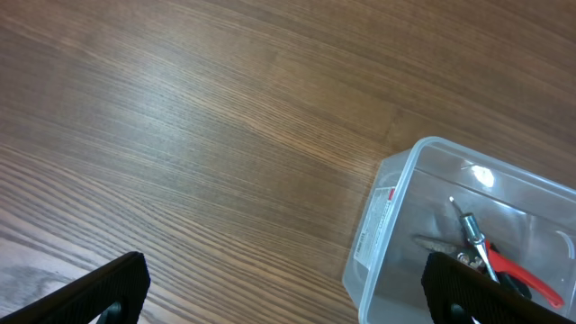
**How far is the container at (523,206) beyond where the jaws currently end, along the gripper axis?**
Around 9.3 inches to go.

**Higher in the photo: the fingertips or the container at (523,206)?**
The container at (523,206) is higher in the photo.

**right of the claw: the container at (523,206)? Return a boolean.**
true

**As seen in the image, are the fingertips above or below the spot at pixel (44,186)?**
The fingertips appear below the spot at pixel (44,186) in the image.

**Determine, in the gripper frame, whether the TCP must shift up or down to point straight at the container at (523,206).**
You'd move down.

